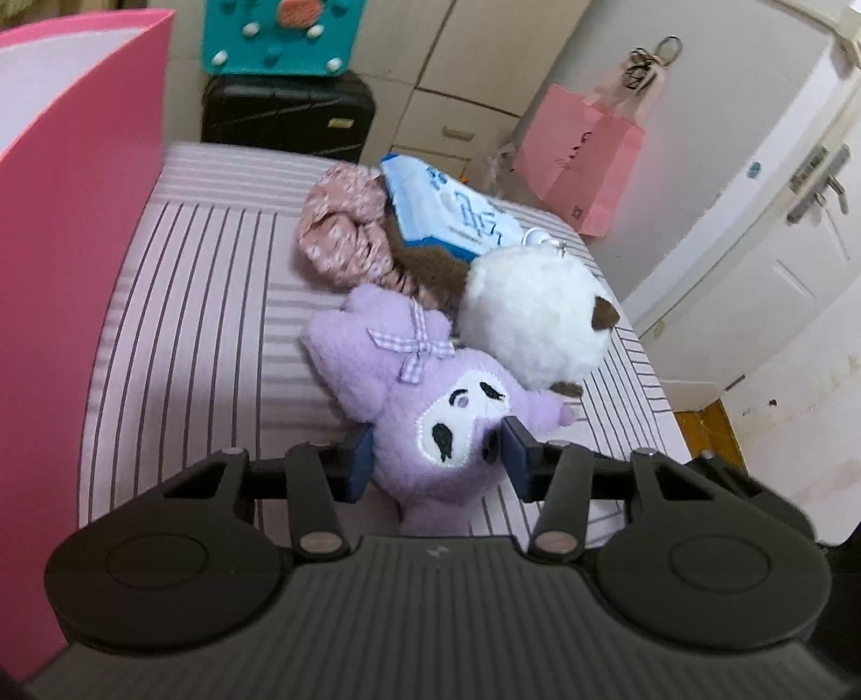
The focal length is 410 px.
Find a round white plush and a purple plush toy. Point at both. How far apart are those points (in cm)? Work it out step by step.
Round white plush: pixel (527, 305), depth ≈ 18.0 cm
Purple plush toy: pixel (431, 399), depth ≈ 14.9 cm
Offset across the image ≈ 5.7 cm
Depth offset = 18.0 - 14.9 = 3.1 cm
Total distance = sqrt(offset across the image^2 + depth offset^2) = sqrt(5.7^2 + 3.1^2) = 6.5 cm
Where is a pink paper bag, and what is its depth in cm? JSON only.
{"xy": [581, 144], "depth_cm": 76.9}
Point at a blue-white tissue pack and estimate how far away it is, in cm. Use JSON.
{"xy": [437, 210], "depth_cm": 22.2}
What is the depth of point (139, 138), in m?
0.147
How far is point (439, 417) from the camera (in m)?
0.147
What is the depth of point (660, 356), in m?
0.912
